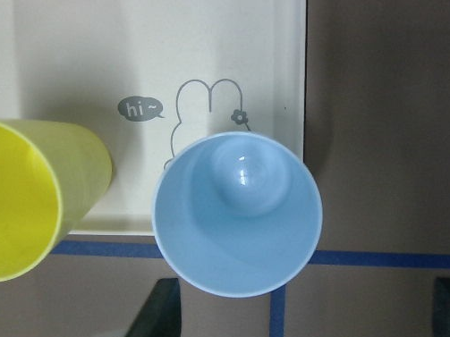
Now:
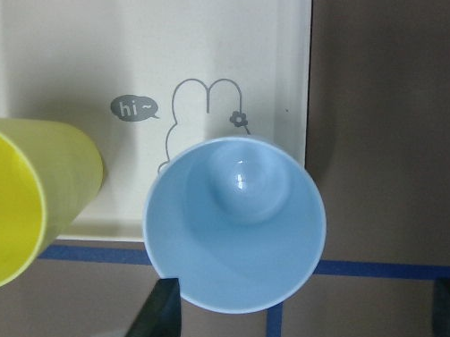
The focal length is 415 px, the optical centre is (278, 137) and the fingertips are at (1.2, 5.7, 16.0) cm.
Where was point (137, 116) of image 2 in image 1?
[143, 116]
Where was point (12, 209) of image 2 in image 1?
[27, 206]
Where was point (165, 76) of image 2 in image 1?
[169, 77]
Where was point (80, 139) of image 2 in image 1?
[90, 139]
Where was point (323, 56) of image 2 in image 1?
[318, 56]
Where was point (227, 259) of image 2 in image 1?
[231, 250]
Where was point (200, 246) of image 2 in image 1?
[206, 237]
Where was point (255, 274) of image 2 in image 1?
[257, 262]
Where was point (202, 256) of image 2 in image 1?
[207, 247]
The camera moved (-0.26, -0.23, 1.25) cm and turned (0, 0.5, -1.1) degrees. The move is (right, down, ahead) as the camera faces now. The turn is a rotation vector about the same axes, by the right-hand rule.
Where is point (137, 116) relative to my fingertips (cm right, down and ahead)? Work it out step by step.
Same point in image 1: (143, 116)
Lens distortion: small
Corrected for the turn = (143, 116) rotated by (0, -0.5, 1.1) degrees = (139, 113)
Parallax in y = 113 − 116 = -3 px, too small to triangulate
Depth ≈ 25.2 cm
Right of the camera = (x − centre x) × depth ÷ focal length = (137 − 278) × 25.2 ÷ 415 = -8.6 cm
Down from the camera = (y − centre y) × depth ÷ focal length = (116 − 137) × 25.2 ÷ 415 = -1.3 cm
From the fingertips = (right, down, depth) − fingertips = (-8.6, -1.3, 25.2) − (1.2, 5.7, 16.0) = (-9.8, -7.0, 9.2) cm
Between the fingers? no
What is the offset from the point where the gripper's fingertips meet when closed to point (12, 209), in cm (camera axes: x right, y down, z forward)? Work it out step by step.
Same point in image 1: (27, 206)
Lens distortion: small
Corrected for the turn = (27, 206) rotated by (0, -0.5, 1.1) degrees = (21, 201)
Parallax in x = 21 − 12 = 9 px, too small to triangulate
Depth ≈ 23.0 cm
Right of the camera = (x − centre x) × depth ÷ focal length = (12 − 278) × 23.0 ÷ 415 = -14.7 cm
Down from the camera = (y − centre y) × depth ÷ focal length = (209 − 137) × 23.0 ÷ 415 = 4.0 cm
From the fingertips = (right, down, depth) − fingertips = (-14.7, 4.0, 23.0) − (1.2, 5.7, 16.0) = (-15.9, -1.7, 7.0) cm
Between the fingers? no
